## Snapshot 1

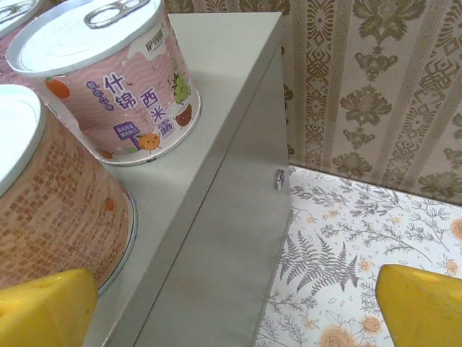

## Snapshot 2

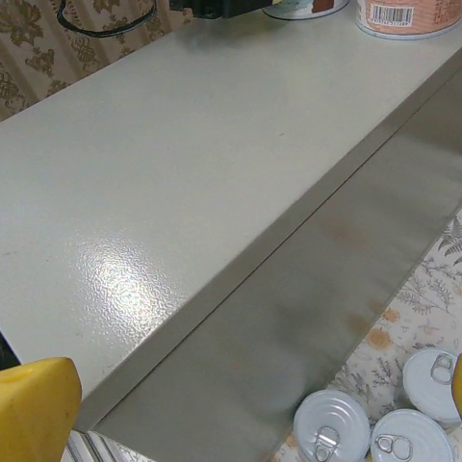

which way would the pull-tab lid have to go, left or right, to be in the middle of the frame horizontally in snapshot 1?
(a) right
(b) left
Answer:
(a)
